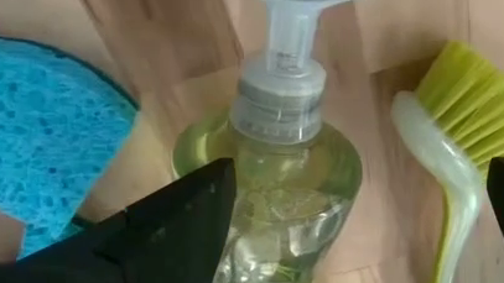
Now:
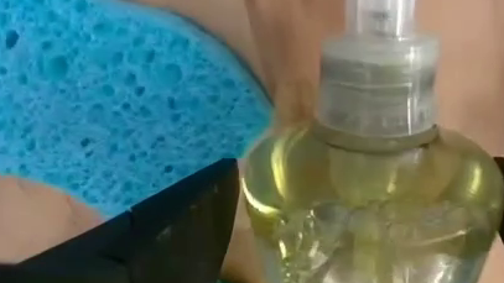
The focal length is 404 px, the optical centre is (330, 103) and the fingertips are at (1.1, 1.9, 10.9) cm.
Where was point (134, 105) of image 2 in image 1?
[8, 126]
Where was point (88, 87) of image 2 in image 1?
out of view
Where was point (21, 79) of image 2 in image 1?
out of view
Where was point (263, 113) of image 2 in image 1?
[124, 120]
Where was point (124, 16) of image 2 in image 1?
out of view
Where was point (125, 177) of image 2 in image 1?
[15, 181]
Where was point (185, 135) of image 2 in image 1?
[60, 144]
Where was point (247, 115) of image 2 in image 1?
[110, 124]
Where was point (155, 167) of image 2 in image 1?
[40, 170]
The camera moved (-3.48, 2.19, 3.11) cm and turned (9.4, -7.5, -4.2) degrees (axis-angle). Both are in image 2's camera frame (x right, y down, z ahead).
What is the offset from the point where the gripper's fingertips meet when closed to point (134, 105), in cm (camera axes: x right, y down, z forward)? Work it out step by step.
Match in image 1: (8, 126)
Lens distortion: small
Corrected for the turn = (8, 126) rotated by (-9.4, 7.5, 4.2) degrees = (79, 168)
Parallax in y = 168 - 105 = 63 px
Pixels from centre = 168 - 103 = 65 px
Depth = (focal length · move down - pixels from centre · move ahead) / parallax = (404 · 2.19 - 65 · 3.11) / 63 = (884.76 - 202.15) / 63 = 682.61 / 63 = 10.8 cm
Right of the camera = (x - centre x) · depth / focal length = (134 - 330) · 10.8 / 404 = -5.2 cm
Down from the camera = (y - centre y) · depth / focal length = (105 - 103) · 10.8 / 404 = 0.1 cm
Offset = (right, down, depth) - fingertips = (-5.2, 0.1, 10.8) - (1.1, 1.9, 10.9) = (-6.3, -1.8, -0.1) cm
Between the fingers? no
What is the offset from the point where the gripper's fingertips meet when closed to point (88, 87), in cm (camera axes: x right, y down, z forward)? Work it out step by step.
Match in image 1: out of view, so can't triangulate
Depth ≈ 10.6 cm
Right of the camera = (x - centre x) · depth / focal length = (88 - 330) · 10.6 / 404 = -6.3 cm
Down from the camera = (y - centre y) · depth / focal length = (87 - 103) · 10.6 / 404 = -0.4 cm
Offset = (right, down, depth) - fingertips = (-6.3, -0.4, 10.6) - (1.1, 1.9, 10.9) = (-7.4, -2.3, -0.3) cm
Between the fingers? no
